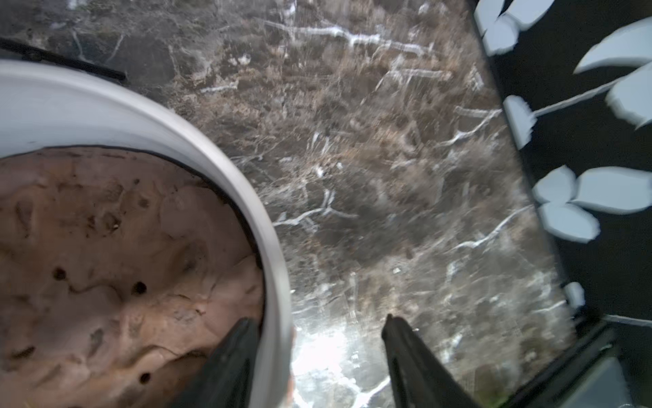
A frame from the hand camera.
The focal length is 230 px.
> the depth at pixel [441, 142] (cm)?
37.9 centimetres.
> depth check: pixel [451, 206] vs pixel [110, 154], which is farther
Pixel [451, 206].
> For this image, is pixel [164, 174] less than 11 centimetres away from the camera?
Nope.
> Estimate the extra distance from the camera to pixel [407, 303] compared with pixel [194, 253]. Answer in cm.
17.0 centimetres.
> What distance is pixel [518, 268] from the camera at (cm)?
39.2 centimetres.
